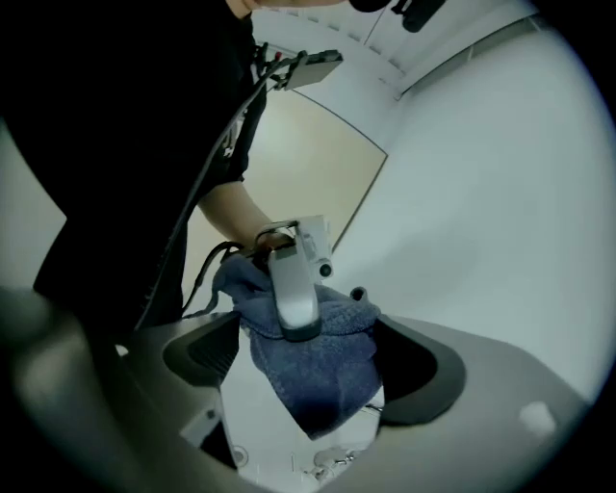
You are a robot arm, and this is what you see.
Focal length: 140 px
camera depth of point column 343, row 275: 643 mm
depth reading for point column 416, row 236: 393 mm
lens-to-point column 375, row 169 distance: 869 mm
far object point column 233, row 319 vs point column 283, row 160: Point column 283, row 160
